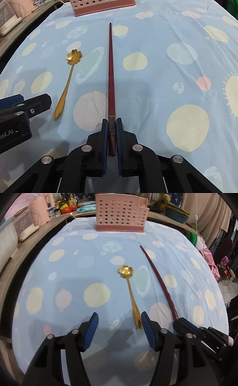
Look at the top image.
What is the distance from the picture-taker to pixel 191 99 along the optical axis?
126 mm

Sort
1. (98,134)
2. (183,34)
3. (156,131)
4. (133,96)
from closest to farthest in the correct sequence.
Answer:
(98,134) < (156,131) < (133,96) < (183,34)

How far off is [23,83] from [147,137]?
0.781 feet

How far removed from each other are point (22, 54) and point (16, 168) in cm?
30.3

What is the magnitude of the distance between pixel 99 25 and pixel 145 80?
0.18 meters

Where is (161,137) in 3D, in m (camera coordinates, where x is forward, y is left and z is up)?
(0.114, -0.040, -0.039)

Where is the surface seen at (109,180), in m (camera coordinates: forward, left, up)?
(0.102, 0.008, -0.078)

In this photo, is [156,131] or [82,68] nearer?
[156,131]

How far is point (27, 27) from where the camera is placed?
0.37 metres

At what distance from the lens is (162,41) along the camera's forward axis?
0.18 meters

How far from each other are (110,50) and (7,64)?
34.2 centimetres

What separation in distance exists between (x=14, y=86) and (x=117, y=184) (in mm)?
260

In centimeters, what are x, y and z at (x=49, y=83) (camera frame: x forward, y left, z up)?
(18.4, 11.0, 2.0)

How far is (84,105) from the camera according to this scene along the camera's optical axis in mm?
149

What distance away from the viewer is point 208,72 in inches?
5.36

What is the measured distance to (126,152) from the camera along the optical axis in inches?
2.97

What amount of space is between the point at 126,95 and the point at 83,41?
15.0cm

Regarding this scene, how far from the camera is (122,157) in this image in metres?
0.07

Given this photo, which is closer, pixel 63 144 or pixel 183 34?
pixel 63 144

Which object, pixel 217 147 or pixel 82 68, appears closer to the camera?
pixel 217 147

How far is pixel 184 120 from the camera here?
0.12 m

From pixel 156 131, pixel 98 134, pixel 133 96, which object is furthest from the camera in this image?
pixel 133 96

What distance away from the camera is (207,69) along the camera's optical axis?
13.8 centimetres
